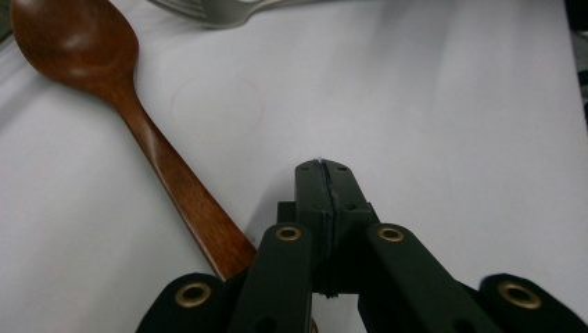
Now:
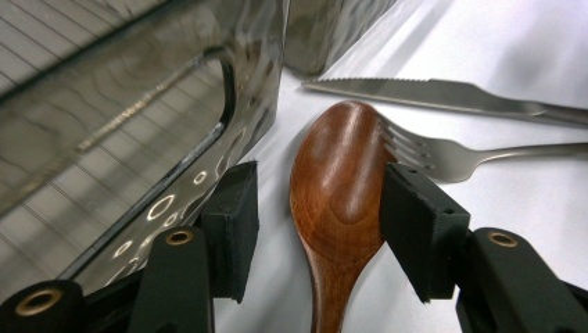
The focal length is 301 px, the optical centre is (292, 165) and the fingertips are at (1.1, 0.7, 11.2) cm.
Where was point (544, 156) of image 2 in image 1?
[314, 0]
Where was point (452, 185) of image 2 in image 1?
[232, 30]
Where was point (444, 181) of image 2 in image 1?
[221, 25]
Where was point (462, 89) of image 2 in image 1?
out of view
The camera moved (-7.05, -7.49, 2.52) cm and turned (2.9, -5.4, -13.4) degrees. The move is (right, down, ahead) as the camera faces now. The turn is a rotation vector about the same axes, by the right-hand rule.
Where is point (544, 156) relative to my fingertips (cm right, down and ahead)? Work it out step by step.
Same point in image 1: (314, 0)
Lens distortion: small
Without the rotation = (314, 0) rotated by (-2.9, 5.4, 13.4) degrees = (377, 29)
Parallax in x = 377 − 544 = -167 px
Pixels from centre = 377 − 292 = 85 px
Depth = (focal length × move right − pixels from centre × move ahead) ÷ parallax = (301 × (-7.05) − 85 × 2.52) ÷ (-167) = (-2122.05 − 214.2) ÷ (-167) = -2336.25 ÷ (-167) = 14.0 cm
Right of the camera = (x − centre x) × depth ÷ focal length = (544 − 292) × 14.0 ÷ 301 = 11.7 cm
Down from the camera = (y − centre y) × depth ÷ focal length = (156 − 165) × 14.0 ÷ 301 = -0.4 cm
From the fingertips = (right, down, depth) − fingertips = (11.7, -0.4, 14.0) − (1.1, 0.7, 11.2) = (10.6, -1.1, 2.8) cm
Would the fingertips close on that exact spot? no
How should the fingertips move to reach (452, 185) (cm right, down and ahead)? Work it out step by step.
Same point in image 1: (232, 30)
Lens distortion: small
Without the rotation = (232, 30) rotated by (-2.9, 5.4, 13.4) degrees = (292, 42)
Parallax in x = 292 − 452 = -160 px
Pixels from centre = 292 − 292 = 0 px
Depth = (focal length × move right − pixels from centre × move ahead) ÷ parallax = (301 × (-7.05) − 0 × 2.52) ÷ (-160) = (-2122.05 − 0) ÷ (-160) = -2122.05 ÷ (-160) = 13.3 cm
Right of the camera = (x − centre x) × depth ÷ focal length = (452 − 292) × 13.3 ÷ 301 = 7.1 cm
Down from the camera = (y − centre y) × depth ÷ focal length = (185 − 165) × 13.3 ÷ 301 = 0.9 cm
From the fingertips = (right, down, depth) − fingertips = (7.1, 0.9, 13.3) − (1.1, 0.7, 11.2) = (6.0, 0.2, 2.1) cm
Would the fingertips close on that exact spot? no
